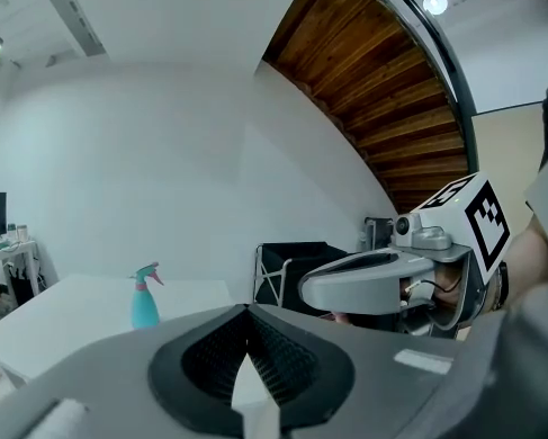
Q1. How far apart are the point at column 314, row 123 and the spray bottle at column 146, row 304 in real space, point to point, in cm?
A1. It's about 209.2 cm.

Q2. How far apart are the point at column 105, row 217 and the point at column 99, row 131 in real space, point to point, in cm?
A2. It's about 76.7 cm.

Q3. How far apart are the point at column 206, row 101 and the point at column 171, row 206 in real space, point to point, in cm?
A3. It's about 99.8 cm.

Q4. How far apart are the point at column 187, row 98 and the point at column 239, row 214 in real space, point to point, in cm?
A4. It's about 116.2 cm.

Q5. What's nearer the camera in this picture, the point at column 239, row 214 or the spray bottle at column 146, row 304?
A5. It's the spray bottle at column 146, row 304.

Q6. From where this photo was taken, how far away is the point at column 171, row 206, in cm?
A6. I'd say 122.5 cm.

